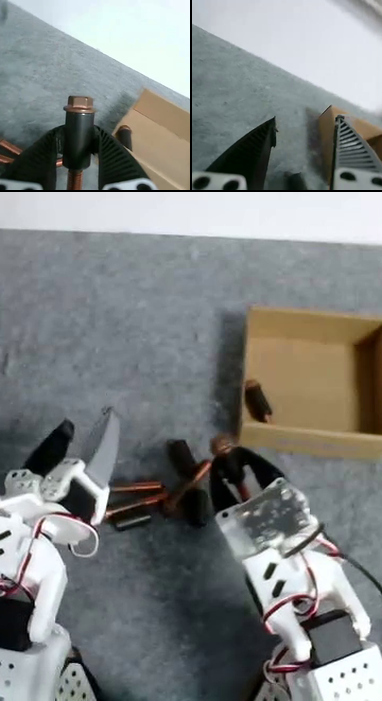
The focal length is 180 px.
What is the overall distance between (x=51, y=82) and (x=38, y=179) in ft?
0.789

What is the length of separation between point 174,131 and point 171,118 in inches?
1.07

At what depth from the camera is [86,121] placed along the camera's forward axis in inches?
4.50

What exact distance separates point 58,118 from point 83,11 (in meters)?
0.281

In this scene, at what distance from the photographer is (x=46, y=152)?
94 millimetres

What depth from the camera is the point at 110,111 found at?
0.302 meters

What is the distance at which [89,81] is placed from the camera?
345 millimetres

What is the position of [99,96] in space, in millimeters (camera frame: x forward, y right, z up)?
(322, 9, -3)

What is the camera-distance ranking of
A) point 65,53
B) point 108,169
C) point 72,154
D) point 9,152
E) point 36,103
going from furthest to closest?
point 65,53 → point 36,103 → point 9,152 → point 72,154 → point 108,169

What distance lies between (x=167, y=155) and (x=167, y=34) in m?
0.246

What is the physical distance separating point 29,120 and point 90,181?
109 mm

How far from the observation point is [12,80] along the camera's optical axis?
0.277m

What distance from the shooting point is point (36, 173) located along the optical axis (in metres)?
0.079

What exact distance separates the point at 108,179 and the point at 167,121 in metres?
0.254

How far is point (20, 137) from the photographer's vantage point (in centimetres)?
21.4

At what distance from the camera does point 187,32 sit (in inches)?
14.26

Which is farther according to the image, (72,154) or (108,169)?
(72,154)

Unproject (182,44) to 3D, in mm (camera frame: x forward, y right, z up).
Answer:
(376, 181, 104)

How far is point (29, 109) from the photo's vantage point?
0.810ft

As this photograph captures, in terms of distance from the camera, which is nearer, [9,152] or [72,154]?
[72,154]

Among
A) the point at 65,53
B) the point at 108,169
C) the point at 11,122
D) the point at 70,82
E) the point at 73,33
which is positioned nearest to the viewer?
the point at 108,169

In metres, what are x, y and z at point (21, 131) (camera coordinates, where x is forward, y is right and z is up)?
(0.220, -0.091, -0.045)
